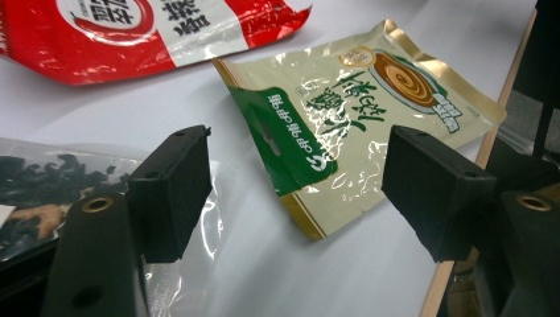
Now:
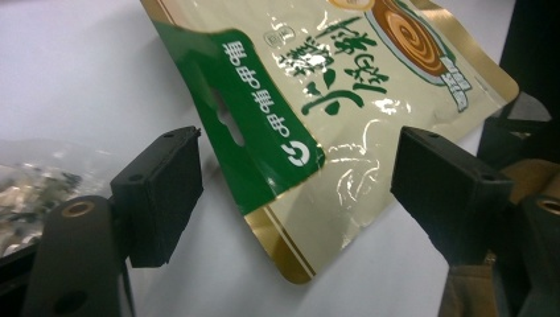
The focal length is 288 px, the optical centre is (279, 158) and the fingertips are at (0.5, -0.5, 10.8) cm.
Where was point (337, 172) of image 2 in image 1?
[346, 176]
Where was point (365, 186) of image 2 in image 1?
[368, 186]
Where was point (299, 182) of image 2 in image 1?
[318, 181]
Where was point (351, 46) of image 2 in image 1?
[357, 91]
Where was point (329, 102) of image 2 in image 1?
[340, 129]
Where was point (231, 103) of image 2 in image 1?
[273, 132]
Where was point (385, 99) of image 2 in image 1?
[383, 125]
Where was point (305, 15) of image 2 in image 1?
[324, 74]
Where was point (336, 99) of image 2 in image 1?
[345, 127]
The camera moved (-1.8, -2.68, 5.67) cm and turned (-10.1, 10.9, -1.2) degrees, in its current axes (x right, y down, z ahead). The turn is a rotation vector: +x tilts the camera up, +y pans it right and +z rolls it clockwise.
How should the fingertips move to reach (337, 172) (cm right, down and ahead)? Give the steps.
Same point in image 1: (346, 176)
Lens distortion: small
Without the rotation = (346, 176) rotated by (10.1, -10.9, 1.2) degrees = (290, 126)
Disparity in x = 290 − 337 = -47 px
Pixels from centre = 290 − 279 = 11 px
Depth = (focal length × move right − pixels from centre × move ahead) / disparity = (288 × (-1.8) − 11 × 5.67) / (-47) = (-518.4 − 62.37) / (-47) = -580.77 / (-47) = 12.4 cm
Right of the camera = (x − centre x) × depth / focal length = (337 − 279) × 12.4 / 288 = 2.5 cm
Down from the camera = (y − centre y) × depth / focal length = (172 − 158) × 12.4 / 288 = 0.6 cm
From the fingertips = (right, down, depth) − fingertips = (2.5, 0.6, 12.4) − (0.5, -0.5, 10.8) = (2.0, 1.1, 1.6) cm
If I closed now, would that point be between the fingertips? maybe
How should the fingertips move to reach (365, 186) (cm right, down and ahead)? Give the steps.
Same point in image 1: (368, 186)
Lens distortion: small
Without the rotation = (368, 186) rotated by (10.1, -10.9, 1.2) degrees = (310, 136)
Disparity in x = 310 − 365 = -55 px
Pixels from centre = 310 − 279 = 31 px
Depth = (focal length × move right − pixels from centre × move ahead) / disparity = (288 × (-1.8) − 31 × 5.67) / (-55) = (-518.4 − 175.77) / (-55) = -694.17 / (-55) = 12.6 cm
Right of the camera = (x − centre x) × depth / focal length = (365 − 279) × 12.6 / 288 = 3.8 cm
Down from the camera = (y − centre y) × depth / focal length = (186 − 158) × 12.6 / 288 = 1.2 cm
From the fingertips = (right, down, depth) − fingertips = (3.8, 1.2, 12.6) − (0.5, -0.5, 10.8) = (3.3, 1.7, 1.8) cm
If I closed now, would that point be between the fingertips? no
